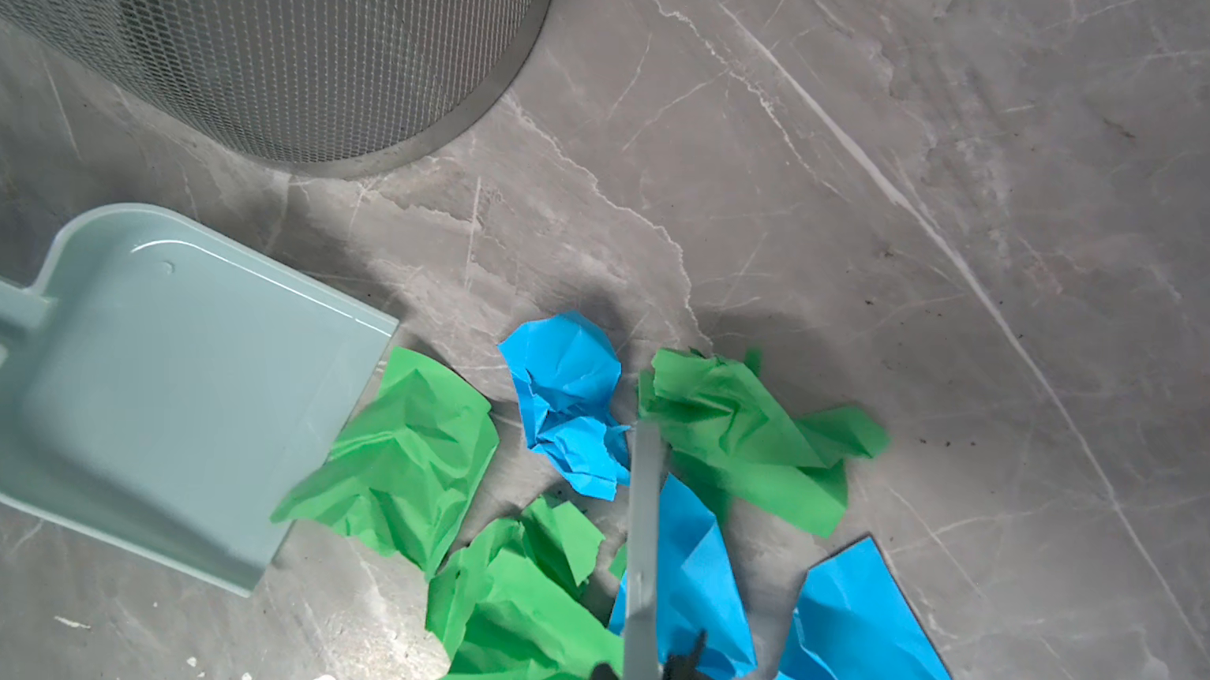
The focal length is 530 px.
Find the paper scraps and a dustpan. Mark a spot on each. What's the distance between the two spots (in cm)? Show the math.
Paper scraps: pixel (403, 461), depth ≈ 23.5 cm
Dustpan: pixel (164, 387), depth ≈ 22.6 cm
Offset across the image ≈ 10.4 cm
Depth offset = 23.5 - 22.6 = 0.9 cm
Straight-line distance = √(offset across the image² + depth offset²) = √(10.4² + 0.9²) = 10.4 cm
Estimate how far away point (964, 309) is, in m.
0.233
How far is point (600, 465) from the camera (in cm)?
20.8
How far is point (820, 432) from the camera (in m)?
0.226
